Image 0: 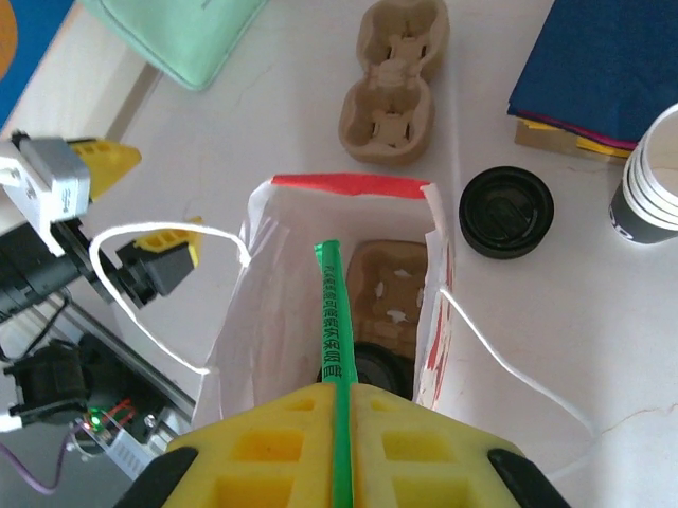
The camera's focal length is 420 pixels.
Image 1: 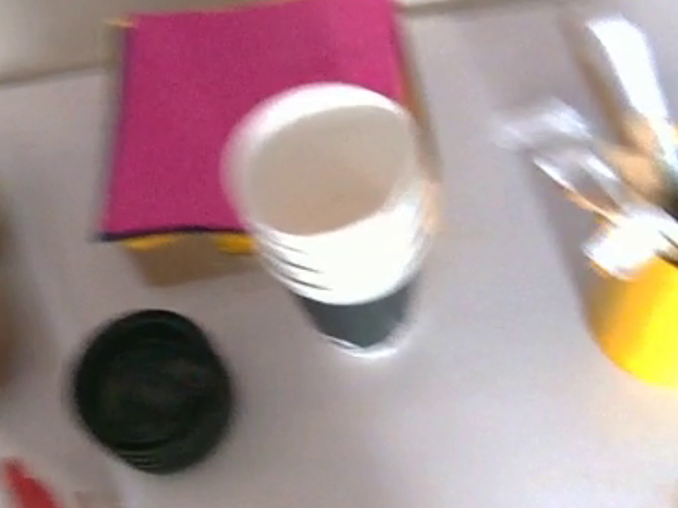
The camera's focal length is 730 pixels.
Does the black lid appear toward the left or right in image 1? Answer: Left
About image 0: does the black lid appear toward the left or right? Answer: Right
